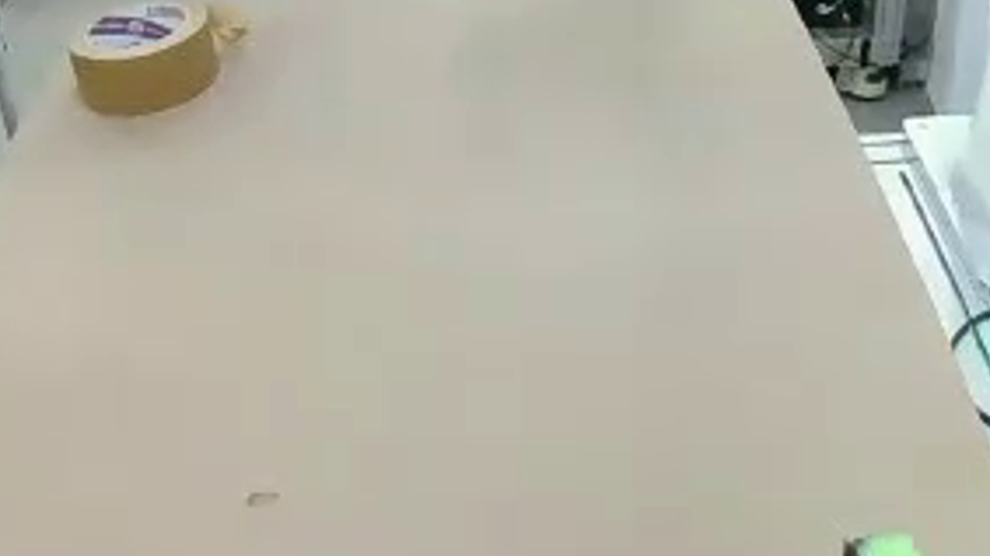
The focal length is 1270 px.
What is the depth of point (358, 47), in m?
0.970
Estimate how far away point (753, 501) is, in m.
0.562
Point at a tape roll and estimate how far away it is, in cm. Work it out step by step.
Pixel: (148, 57)
Opposite edges: (74, 75), (214, 44)
Apparent size = √((214 − 74)² + (75 − 44)²) = 143 px
True size ≈ 10.7 cm
Depth = focal length × true size / apparent size = 1270 × 10.7 / 143 = 95.0 cm
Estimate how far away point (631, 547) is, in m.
0.550
